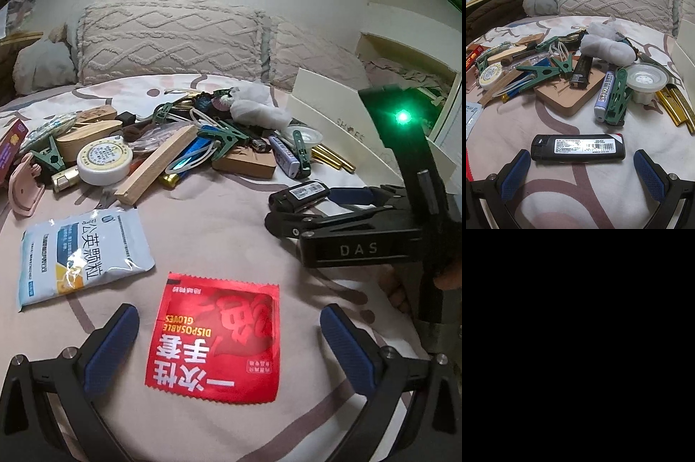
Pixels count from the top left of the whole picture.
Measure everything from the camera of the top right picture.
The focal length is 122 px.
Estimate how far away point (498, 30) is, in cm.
35.4
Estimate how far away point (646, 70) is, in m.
0.120
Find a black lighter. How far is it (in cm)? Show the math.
Location: (578, 147)
Edge pixels: (577, 134), (578, 162)
Apparent size = sqrt((578 - 577)^2 + (162 - 134)^2) = 28 px
True size: about 2.2 cm
Depth = focal length * true size / apparent size = 122 * 2.2 / 28 = 9.6 cm
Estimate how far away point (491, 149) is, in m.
0.099
